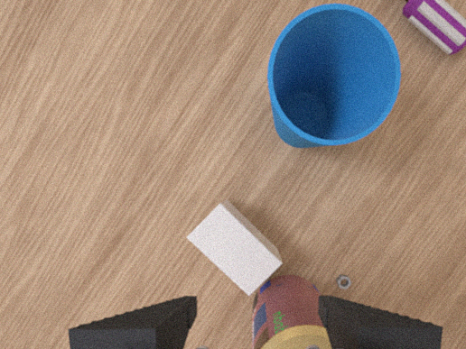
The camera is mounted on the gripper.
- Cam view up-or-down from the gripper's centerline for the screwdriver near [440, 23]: Up.
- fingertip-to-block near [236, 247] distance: 9 centimeters.
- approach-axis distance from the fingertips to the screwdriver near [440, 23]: 12 centimeters.
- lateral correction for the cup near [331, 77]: Right.
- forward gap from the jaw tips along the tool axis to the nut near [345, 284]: 14 centimeters.
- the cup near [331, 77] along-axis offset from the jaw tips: 10 centimeters.
